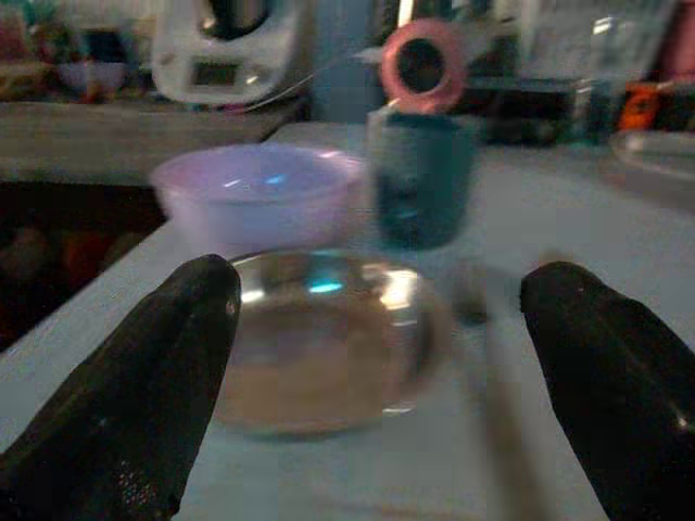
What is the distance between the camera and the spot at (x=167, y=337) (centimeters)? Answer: Its depth is about 6.7 centimeters.
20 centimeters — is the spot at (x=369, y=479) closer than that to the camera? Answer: yes
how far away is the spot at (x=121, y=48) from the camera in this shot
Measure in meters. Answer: The depth is 0.969 meters.
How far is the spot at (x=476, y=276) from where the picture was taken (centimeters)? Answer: 27.5 centimeters, roughly.
